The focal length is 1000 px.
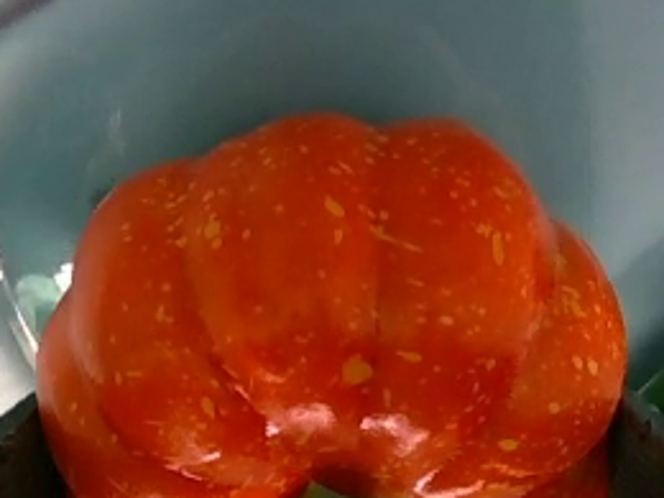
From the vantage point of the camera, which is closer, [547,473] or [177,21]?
[547,473]

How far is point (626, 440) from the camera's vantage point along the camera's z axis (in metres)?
0.13

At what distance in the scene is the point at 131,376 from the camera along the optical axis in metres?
0.11

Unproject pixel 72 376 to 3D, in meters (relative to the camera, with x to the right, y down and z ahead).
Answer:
(-0.031, 0.015, 0.120)

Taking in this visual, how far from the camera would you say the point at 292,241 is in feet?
0.36

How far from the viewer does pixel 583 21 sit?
147mm

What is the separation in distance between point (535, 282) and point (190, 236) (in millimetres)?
41

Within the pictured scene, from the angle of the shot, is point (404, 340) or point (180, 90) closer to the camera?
point (404, 340)

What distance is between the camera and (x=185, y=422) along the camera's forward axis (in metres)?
0.11

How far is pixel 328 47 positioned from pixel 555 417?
2.47 inches

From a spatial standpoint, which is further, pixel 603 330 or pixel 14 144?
pixel 14 144

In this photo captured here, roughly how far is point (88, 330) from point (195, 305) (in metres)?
0.01

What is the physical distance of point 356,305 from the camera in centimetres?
10.8

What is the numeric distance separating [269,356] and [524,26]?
0.225ft

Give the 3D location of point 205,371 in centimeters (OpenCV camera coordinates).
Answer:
(-1.4, 1.3, 11.0)

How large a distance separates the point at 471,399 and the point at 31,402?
62mm

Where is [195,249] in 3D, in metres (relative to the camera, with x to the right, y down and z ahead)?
(-0.016, 0.000, 0.115)

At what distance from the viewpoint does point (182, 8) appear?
140 mm

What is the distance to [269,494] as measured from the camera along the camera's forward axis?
11.7cm

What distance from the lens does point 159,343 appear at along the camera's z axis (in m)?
0.11
